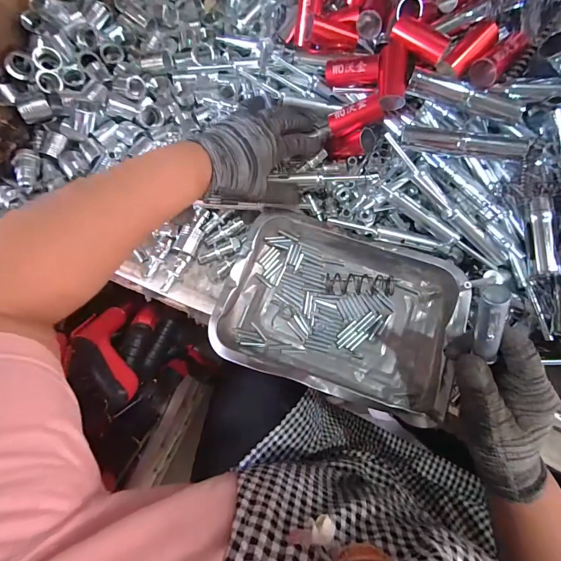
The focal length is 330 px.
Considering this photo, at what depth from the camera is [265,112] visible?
0.361 m

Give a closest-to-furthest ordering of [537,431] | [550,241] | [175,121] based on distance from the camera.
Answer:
[537,431], [550,241], [175,121]

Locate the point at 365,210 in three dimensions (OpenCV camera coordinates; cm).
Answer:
(10.0, -8.3, 37.2)

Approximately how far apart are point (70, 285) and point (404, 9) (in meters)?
0.436

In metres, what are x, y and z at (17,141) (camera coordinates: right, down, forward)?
(-0.327, -0.178, 0.421)

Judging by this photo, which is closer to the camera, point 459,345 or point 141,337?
point 459,345

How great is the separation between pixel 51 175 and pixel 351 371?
1.445ft

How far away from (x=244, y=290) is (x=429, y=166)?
0.867 ft

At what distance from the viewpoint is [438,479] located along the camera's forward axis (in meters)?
0.561

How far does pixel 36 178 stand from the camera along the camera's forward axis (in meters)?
0.418

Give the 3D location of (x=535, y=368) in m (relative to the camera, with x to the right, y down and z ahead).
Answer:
(0.195, 0.065, 0.249)

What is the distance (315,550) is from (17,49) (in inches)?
25.06

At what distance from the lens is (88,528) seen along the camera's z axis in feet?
0.593

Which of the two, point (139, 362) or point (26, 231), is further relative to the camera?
point (139, 362)

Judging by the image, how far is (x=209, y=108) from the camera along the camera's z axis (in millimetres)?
431

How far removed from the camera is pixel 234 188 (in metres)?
0.339

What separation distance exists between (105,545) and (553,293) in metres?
0.411

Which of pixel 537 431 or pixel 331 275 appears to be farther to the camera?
pixel 331 275

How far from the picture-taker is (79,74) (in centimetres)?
45.0

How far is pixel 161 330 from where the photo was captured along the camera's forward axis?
528mm

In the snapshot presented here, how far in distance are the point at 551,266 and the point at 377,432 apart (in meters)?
0.443

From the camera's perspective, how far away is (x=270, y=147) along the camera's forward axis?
342 millimetres

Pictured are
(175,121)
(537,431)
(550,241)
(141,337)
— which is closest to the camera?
(537,431)
